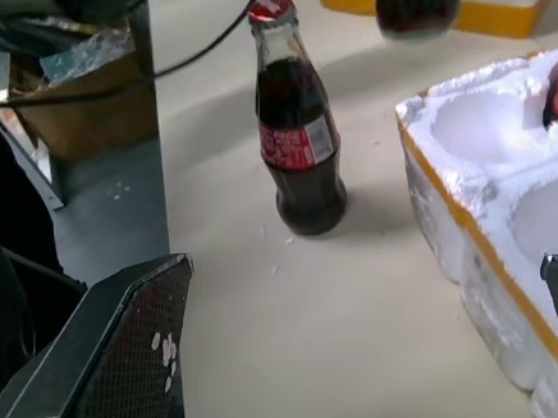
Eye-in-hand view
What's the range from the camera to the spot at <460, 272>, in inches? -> 12.4 inches
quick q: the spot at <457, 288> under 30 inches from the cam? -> Yes
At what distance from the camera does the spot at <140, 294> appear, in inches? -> 2.9 inches
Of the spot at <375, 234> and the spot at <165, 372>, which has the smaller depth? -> The spot at <165, 372>
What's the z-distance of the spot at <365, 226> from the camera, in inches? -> 15.6 inches
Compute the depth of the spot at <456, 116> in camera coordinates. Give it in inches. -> 12.8 inches
